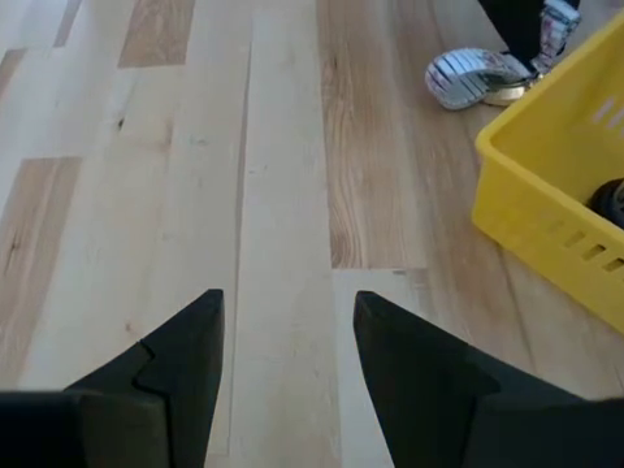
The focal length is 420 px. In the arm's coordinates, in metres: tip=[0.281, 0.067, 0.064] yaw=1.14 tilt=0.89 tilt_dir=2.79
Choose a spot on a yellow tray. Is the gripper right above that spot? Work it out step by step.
Yellow tray: pixel (580, 131)
Spot straight below the gripper: (294, 375)
Gap right in the picture: about 0.151 m
Gap up in the picture: about 0.115 m
Picture right, in the arm's axes = (cos(yaw), sin(yaw)) = (cos(1.14), sin(1.14)) = (0.418, 0.909)
Picture up, in the arm's axes = (-sin(yaw), cos(yaw)) = (-0.909, 0.418)
Move = gap right * picture right + gap up * picture up = 0.151 * (0.418, 0.909) + 0.115 * (-0.909, 0.418) = (-0.041, 0.185) m
Goal = tip + move = (0.281, 0.067) + (-0.041, 0.185) = (0.240, 0.252) m
Distance to move = sqrt((-0.041)^2 + 0.185^2) = 0.189 m
Lined up (within 0.02 m)? 0.189 >= 0.02, so no
